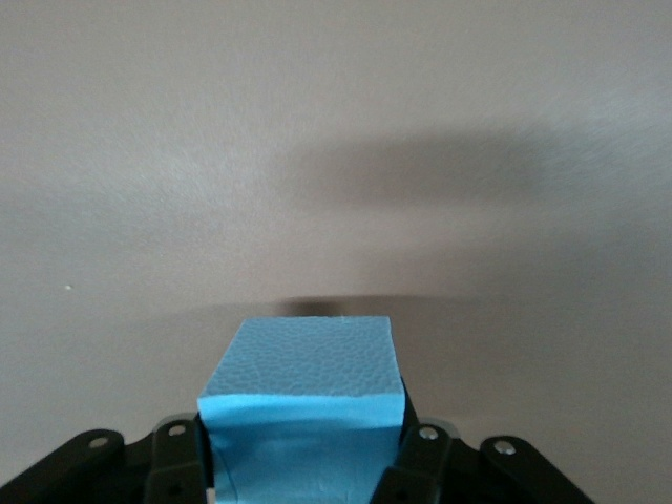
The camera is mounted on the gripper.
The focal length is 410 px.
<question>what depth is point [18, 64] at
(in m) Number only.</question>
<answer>0.177</answer>
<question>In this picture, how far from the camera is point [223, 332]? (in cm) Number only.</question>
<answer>19.8</answer>
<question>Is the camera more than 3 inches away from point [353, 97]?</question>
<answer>yes</answer>
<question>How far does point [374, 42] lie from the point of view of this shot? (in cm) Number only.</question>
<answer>17.0</answer>
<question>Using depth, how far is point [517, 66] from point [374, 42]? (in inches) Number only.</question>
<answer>2.4</answer>
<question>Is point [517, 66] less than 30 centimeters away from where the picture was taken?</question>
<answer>yes</answer>
